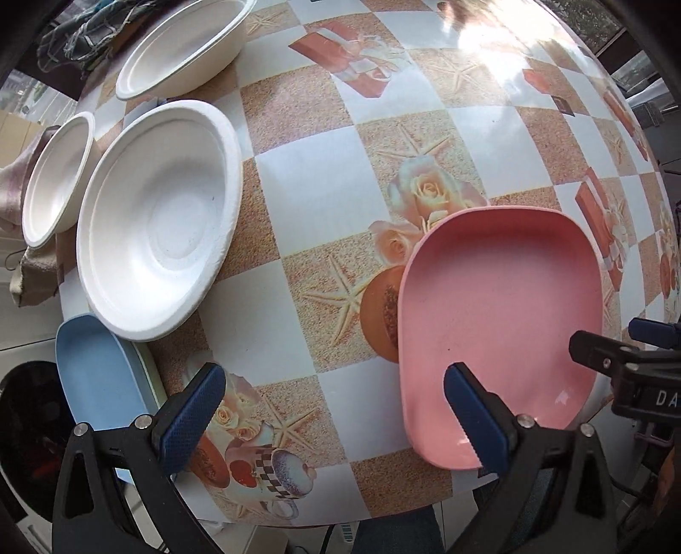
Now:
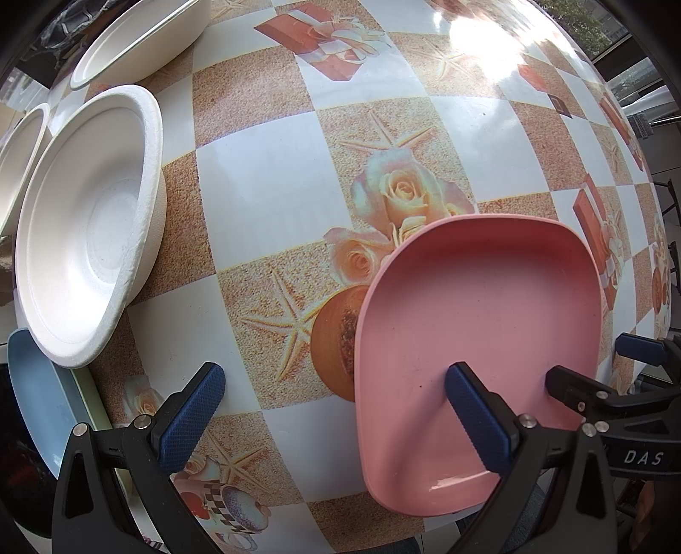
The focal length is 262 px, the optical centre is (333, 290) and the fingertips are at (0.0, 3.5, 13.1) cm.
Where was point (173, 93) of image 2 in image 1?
[223, 106]
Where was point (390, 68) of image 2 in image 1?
[412, 84]
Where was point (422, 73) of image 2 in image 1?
[439, 87]
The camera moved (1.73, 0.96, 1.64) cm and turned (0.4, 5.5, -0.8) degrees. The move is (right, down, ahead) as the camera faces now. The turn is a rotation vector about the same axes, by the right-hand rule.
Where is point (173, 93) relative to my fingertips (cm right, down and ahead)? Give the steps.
Same point in image 1: (223, 106)
Lens distortion: too large to triangulate
Depth ≈ 12.3 cm
Right of the camera ≈ -11.8 cm
Down from the camera ≈ -14.5 cm
From the fingertips = (right, down, depth) - fingertips = (-11.8, -14.5, 12.3) - (0.0, 3.5, 13.1) = (-11.8, -18.0, -0.8) cm
Is that point where the fingertips would close? no
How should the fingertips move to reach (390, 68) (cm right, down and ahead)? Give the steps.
Same point in image 1: (412, 84)
Lens distortion: too large to triangulate
Depth ≈ 12.7 cm
Right of the camera ≈ 3.8 cm
Down from the camera ≈ -15.1 cm
From the fingertips = (right, down, depth) - fingertips = (3.8, -15.1, 12.7) - (0.0, 3.5, 13.1) = (3.8, -18.6, -0.4) cm
Is that point where the fingertips would close? no
